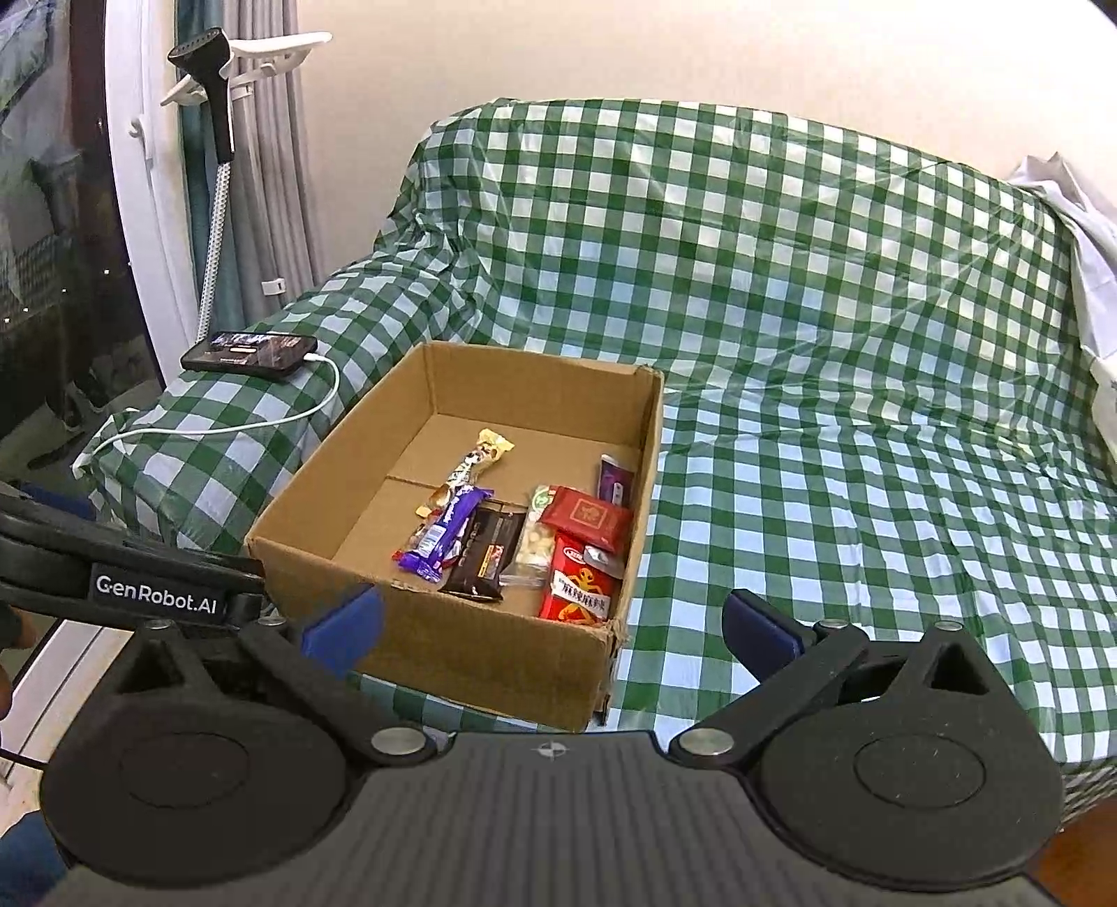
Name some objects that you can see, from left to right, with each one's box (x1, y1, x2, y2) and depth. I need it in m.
1. black smartphone: [181, 332, 317, 380], 0.476 m
2. grey curtain: [223, 0, 323, 325], 0.903 m
3. cardboard box: [248, 342, 663, 730], 0.453 m
4. purple candy bar: [398, 485, 493, 583], 0.430 m
5. black snack packet: [442, 502, 526, 602], 0.458 m
6. clear snack packet: [500, 485, 557, 588], 0.422 m
7. red snack packet: [540, 486, 633, 554], 0.447 m
8. red snack packet: [540, 532, 616, 626], 0.402 m
9. dark purple packet: [597, 454, 635, 509], 0.513 m

